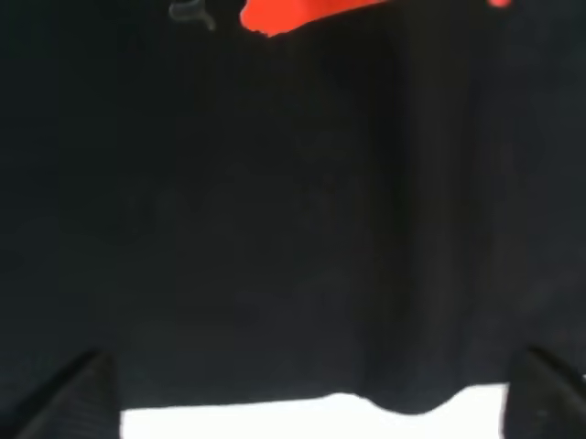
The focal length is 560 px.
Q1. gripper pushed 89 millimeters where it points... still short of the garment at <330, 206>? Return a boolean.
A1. False

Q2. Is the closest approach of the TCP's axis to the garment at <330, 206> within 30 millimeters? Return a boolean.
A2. True

